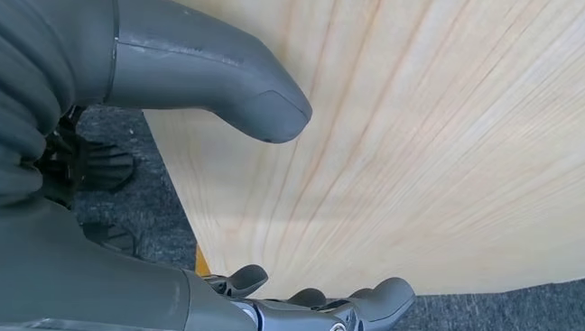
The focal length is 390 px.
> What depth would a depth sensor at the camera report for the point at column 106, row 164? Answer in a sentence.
I'd say 54.9 centimetres.
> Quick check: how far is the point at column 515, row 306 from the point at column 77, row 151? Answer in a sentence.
I get 60.8 centimetres.
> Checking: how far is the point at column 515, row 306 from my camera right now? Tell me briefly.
About 56.1 centimetres from the camera.
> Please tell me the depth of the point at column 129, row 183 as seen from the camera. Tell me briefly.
56.7 centimetres, roughly.
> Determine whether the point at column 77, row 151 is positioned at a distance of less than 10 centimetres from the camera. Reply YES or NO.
NO
